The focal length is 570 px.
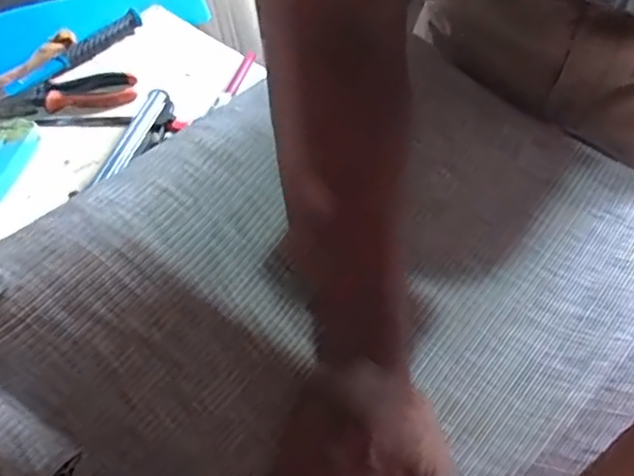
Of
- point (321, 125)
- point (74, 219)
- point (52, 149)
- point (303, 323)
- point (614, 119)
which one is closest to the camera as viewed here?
point (321, 125)

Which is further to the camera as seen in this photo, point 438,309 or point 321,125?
point 438,309

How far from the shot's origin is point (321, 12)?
30.8cm

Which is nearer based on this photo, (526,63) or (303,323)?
(303,323)

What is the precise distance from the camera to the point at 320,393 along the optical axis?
0.374 m

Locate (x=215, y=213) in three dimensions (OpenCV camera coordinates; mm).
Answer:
(-71, -17, 396)

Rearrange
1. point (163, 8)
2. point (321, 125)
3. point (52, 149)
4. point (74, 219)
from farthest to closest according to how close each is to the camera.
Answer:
1. point (163, 8)
2. point (52, 149)
3. point (74, 219)
4. point (321, 125)

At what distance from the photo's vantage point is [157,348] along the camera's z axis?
1.211 ft

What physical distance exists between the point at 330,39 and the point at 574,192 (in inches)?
11.12

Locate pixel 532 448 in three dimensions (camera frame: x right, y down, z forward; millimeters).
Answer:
(137, 134, 360)

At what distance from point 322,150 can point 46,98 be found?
555 mm

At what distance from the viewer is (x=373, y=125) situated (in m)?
0.345

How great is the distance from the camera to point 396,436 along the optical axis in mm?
355

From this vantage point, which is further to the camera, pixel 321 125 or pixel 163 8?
pixel 163 8

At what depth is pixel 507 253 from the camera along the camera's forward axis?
449 mm

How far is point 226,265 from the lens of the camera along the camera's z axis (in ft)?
1.289

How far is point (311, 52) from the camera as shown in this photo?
12.38 inches

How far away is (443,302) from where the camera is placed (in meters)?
0.432

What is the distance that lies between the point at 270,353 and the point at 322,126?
164 millimetres

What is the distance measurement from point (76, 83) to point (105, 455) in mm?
587

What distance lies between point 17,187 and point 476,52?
0.542m

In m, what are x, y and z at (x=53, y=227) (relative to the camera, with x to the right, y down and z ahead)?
(-0.167, -0.007, 0.359)

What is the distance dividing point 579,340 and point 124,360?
308 mm
